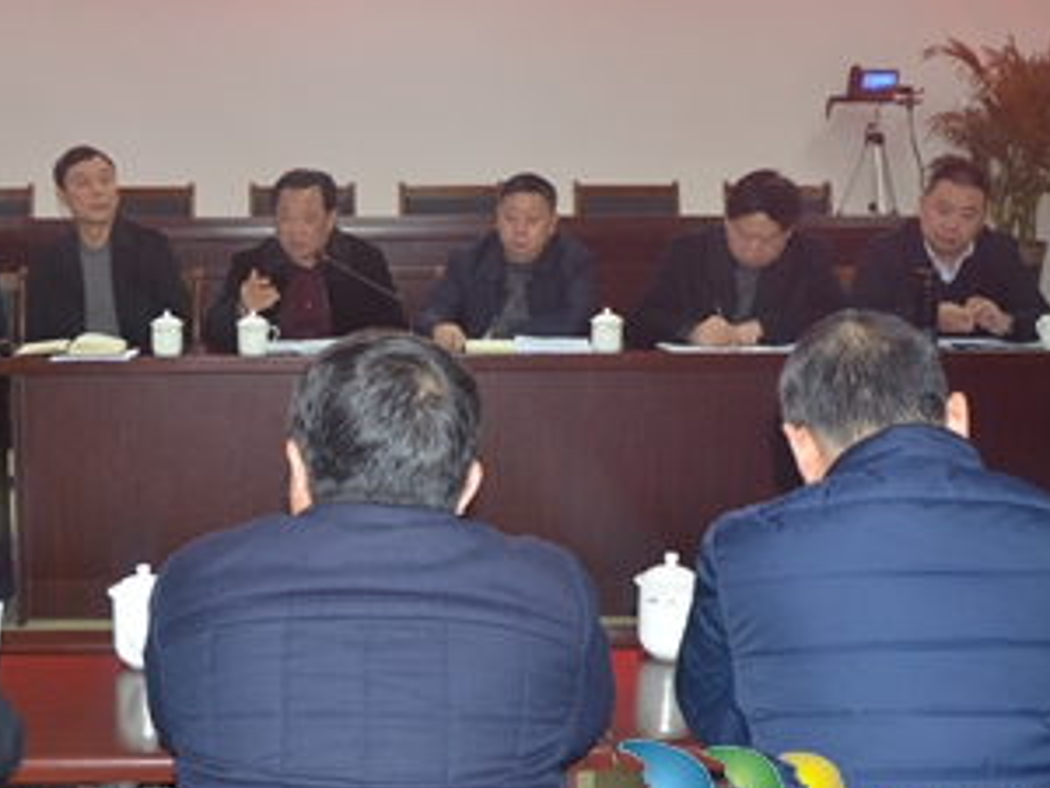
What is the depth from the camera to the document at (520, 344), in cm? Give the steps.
Edges: (464, 344), (590, 344)
Physical span parallel to the image plane ≈ 36.4 cm
Span in pixels = 590 − 464 = 126 px
Focal length ≈ 1750 px
Distance = focal length × physical span ÷ span in pixels = 1750 × 36.4 ÷ 126 = 505.6 cm
